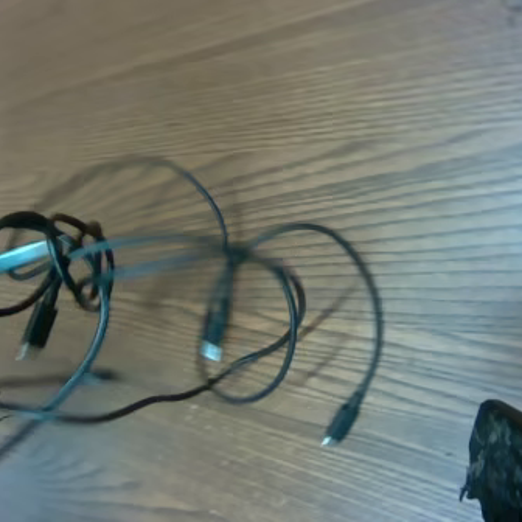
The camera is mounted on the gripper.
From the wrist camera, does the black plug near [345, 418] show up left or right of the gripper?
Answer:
Right
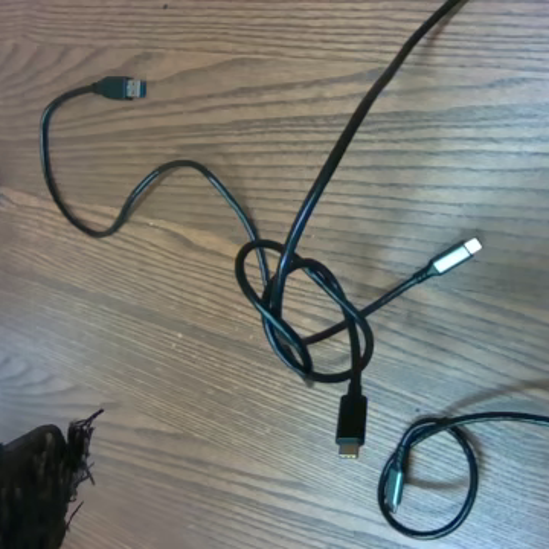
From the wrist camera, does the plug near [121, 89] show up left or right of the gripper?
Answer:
Left
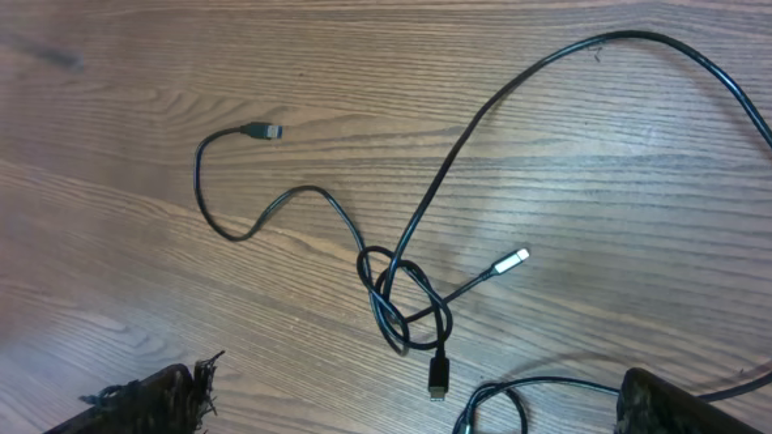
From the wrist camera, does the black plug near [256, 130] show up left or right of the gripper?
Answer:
Left
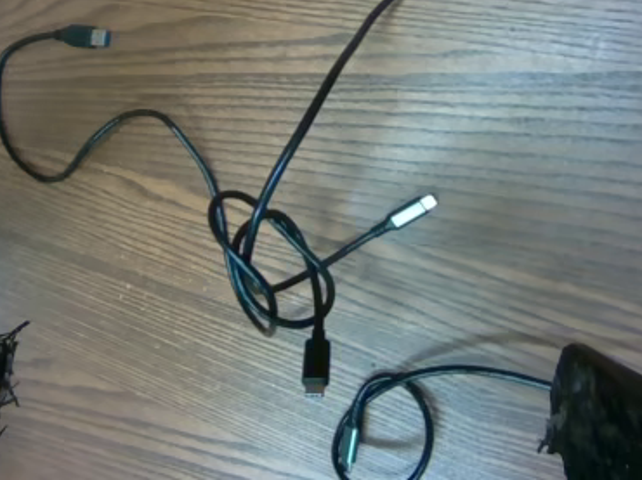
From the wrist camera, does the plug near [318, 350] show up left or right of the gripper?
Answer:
Right
